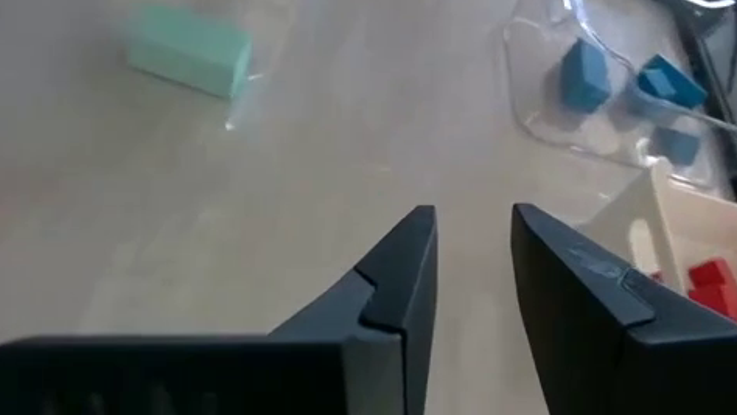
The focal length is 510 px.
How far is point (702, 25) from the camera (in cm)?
61.2
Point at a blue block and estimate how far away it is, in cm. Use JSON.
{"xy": [586, 94], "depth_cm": 42.6}
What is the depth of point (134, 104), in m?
0.28
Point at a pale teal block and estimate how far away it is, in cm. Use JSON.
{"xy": [188, 47], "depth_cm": 28.6}
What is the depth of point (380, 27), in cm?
39.9
